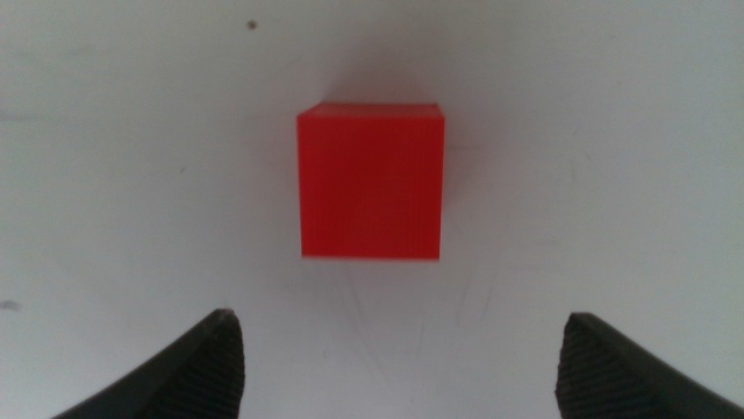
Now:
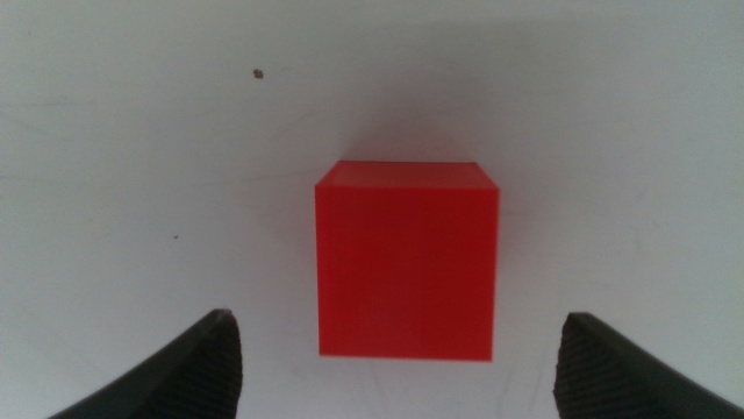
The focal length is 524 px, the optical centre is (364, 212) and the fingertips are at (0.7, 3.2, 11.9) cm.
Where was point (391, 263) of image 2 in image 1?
[358, 181]
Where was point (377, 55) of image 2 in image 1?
[353, 9]
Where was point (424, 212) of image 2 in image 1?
[383, 137]
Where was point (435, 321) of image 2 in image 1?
[393, 228]
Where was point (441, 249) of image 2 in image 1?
[397, 168]
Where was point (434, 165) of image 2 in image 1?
[401, 105]
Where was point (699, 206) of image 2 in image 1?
[625, 141]
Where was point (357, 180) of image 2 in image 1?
[332, 113]
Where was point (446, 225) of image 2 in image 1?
[401, 148]
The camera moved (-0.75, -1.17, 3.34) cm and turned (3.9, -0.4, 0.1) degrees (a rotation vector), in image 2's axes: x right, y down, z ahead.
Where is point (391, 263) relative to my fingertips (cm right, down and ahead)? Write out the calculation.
Match in image 1: (358, 181)
Lens distortion: small
Without the rotation = (358, 181) rotated by (-3.9, 0.4, -0.1) degrees = (362, 217)
Disparity in y = 217 - 263 = -46 px
Pixels from centre = 217 - 212 = 5 px
Depth = (focal length * move down - pixels from centre * move ahead) / disparity = (524 * (-1.17) - 5 * 3.34) / (-46) = (-613.08 - 16.7) / (-46) = -629.78 / (-46) = 13.7 cm
Right of the camera = (x - centre x) * depth / focal length = (391 - 364) * 13.7 / 524 = 0.7 cm
Down from the camera = (y - centre y) * depth / focal length = (263 - 212) * 13.7 / 524 = 1.3 cm
From the fingertips = (right, down, depth) - fingertips = (0.7, 1.3, 13.7) - (0.7, 3.2, 11.9) = (0.0, -1.9, 1.8) cm
Between the fingers? no
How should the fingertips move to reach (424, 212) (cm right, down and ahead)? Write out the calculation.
Match in image 1: (383, 137)
Lens distortion: small
Without the rotation = (383, 137) rotated by (-3.9, 0.4, -0.1) degrees = (386, 173)
Disparity in y = 173 - 212 = -39 px
Pixels from centre = 173 - 212 = -39 px
Depth = (focal length * move down - pixels from centre * move ahead) / disparity = (524 * (-1.17) - (-39) * 3.34) / (-39) = (-613.08 - (-130.26)) / (-39) = -482.82 / (-39) = 12.4 cm
Right of the camera = (x - centre x) * depth / focal length = (424 - 364) * 12.4 / 524 = 1.4 cm
Down from the camera = (y - centre y) * depth / focal length = (212 - 212) * 12.4 / 524 = 0.0 cm
From the fingertips = (right, down, depth) - fingertips = (1.4, 0.0, 12.4) - (0.7, 3.2, 11.9) = (0.7, -3.2, 0.5) cm
Between the fingers? no
